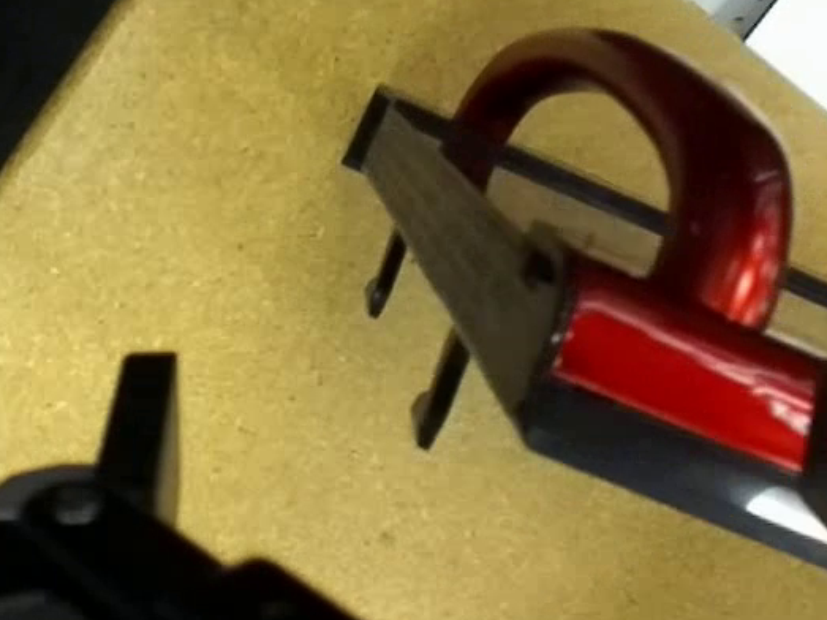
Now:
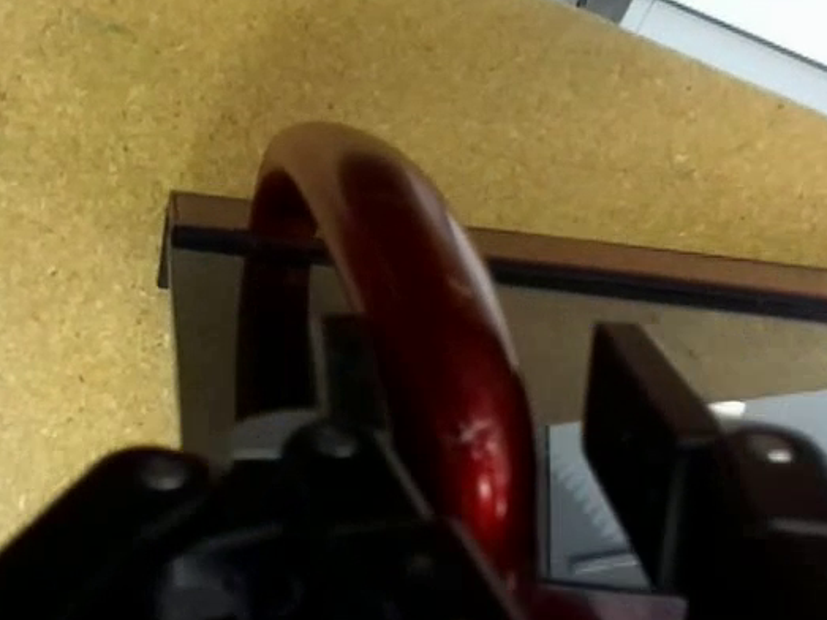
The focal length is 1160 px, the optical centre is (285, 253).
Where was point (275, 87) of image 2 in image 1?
[474, 40]
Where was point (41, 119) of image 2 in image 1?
[275, 15]
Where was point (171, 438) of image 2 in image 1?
[300, 319]
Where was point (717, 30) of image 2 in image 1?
hidden
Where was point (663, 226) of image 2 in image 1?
hidden
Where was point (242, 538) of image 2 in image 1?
on the gripper
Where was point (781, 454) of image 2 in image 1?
on the gripper
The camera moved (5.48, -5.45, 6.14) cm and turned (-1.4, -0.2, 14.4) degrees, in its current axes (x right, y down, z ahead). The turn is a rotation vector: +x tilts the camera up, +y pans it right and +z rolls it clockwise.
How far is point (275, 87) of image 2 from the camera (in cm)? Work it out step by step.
Same point in image 1: (474, 40)
Lens distortion: small
Corrected for the turn = (474, 40) rotated by (1.4, 0.2, -14.4) degrees = (416, -30)
Shift in x = 416 - 275 = 141 px
Pixels from centre = 416 - 285 = 131 px
Depth = (focal length * move right - pixels from centre * move ahead) / shift = (1160 * 5.48 - 131 * 6.14) / 141 = (6356.8 - 804.34) / 141 = 5552.46 / 141 = 39.4 cm
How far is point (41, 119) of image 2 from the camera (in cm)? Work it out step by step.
Same point in image 1: (275, 15)
Lens distortion: small
Corrected for the turn = (275, 15) rotated by (1.4, 0.2, -14.4) degrees = (216, -5)
Shift in x = 216 - 41 = 175 px
Pixels from centre = 216 - 285 = -69 px
Depth = (focal length * move right - pixels from centre * move ahead) / shift = (1160 * 5.48 - (-69) * 6.14) / 175 = (6356.8 - (-423.66)) / 175 = 6780.46 / 175 = 38.7 cm
